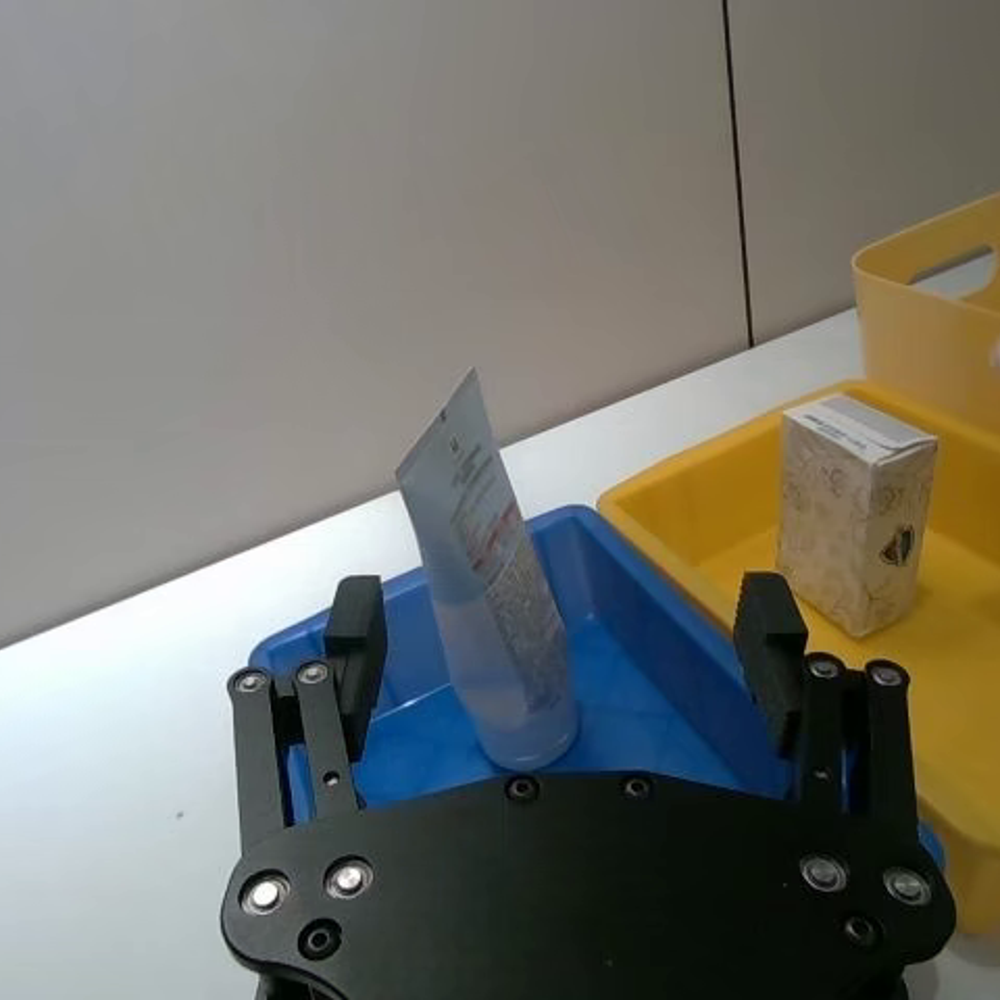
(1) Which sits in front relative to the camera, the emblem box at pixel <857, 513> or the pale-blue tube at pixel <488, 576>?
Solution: The pale-blue tube sits closer.
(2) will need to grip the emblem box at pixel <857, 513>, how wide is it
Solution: Probably around 6.4 centimetres.
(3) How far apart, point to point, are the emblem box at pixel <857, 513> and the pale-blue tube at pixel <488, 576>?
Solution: Around 17.1 centimetres.
